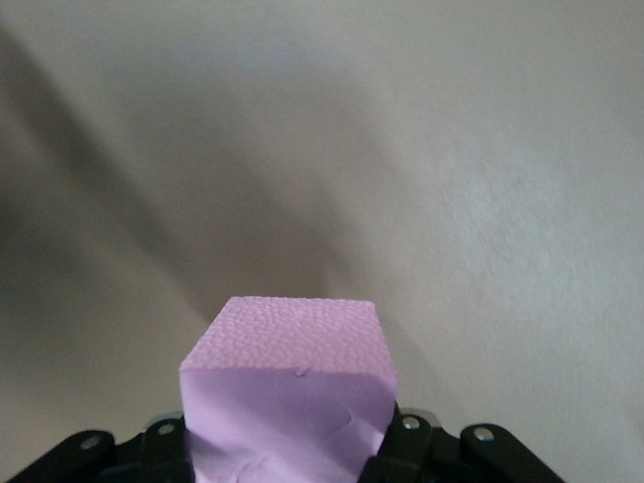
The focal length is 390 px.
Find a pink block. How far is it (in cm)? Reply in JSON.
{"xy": [289, 379], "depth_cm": 10.9}
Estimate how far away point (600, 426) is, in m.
0.212
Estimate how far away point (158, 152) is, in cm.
20.7
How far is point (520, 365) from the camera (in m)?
0.210
